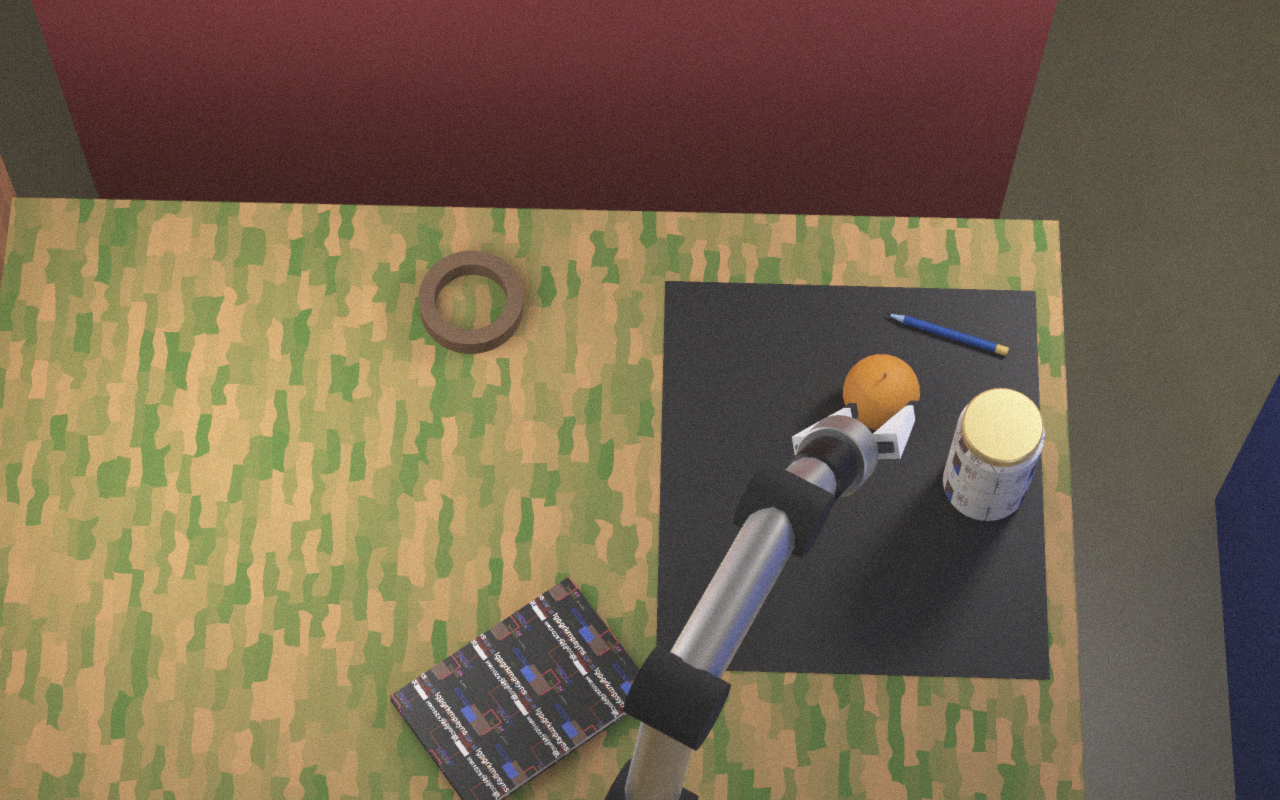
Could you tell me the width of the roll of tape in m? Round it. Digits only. 0.1
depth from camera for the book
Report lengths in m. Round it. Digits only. 2.8
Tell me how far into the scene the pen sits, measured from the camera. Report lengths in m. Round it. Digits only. 2.9
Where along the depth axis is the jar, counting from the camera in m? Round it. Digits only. 2.7
